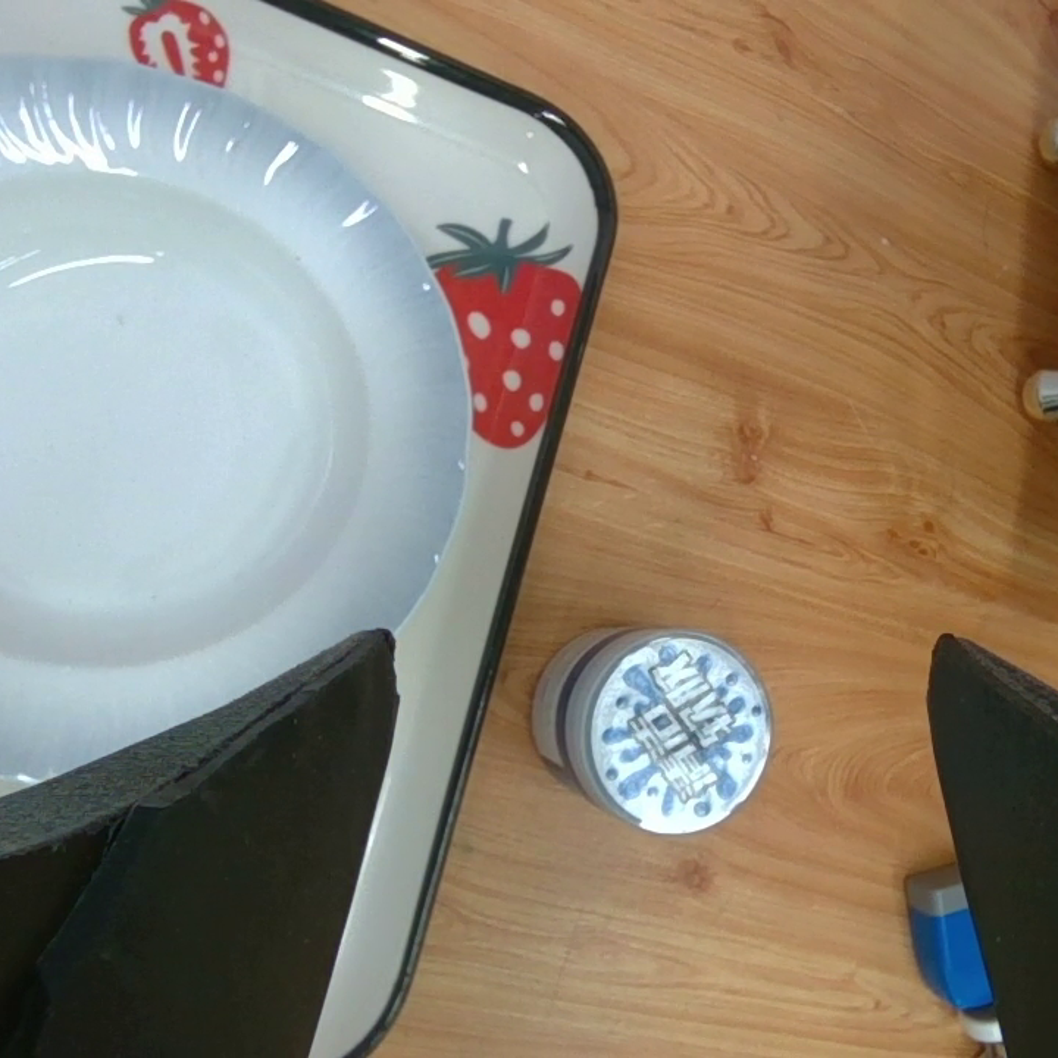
Which way should the camera pan to push the white plate @ column 94, row 391 further from the centre of the view, left or right?
right
If each half of the frame held a separate inventory, which half's inventory, left or right, would be missing the white plate @ column 94, row 391?
right
